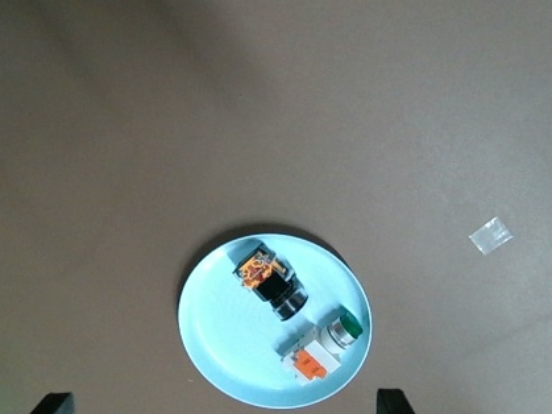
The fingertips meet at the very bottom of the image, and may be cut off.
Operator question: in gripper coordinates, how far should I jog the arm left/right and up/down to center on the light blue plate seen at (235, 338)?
In gripper coordinates, pointing the fingers straight at the light blue plate seen at (235, 338) calls for a shift of 16 mm left and 96 mm down.
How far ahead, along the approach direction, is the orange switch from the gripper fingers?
For the fingertips to be even with the orange switch, the arm must advance 304 mm.
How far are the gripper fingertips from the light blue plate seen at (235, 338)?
Straight-line range from the fingertips to the light blue plate: 351 mm.
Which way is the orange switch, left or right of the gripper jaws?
The orange switch lies to the gripper's right.
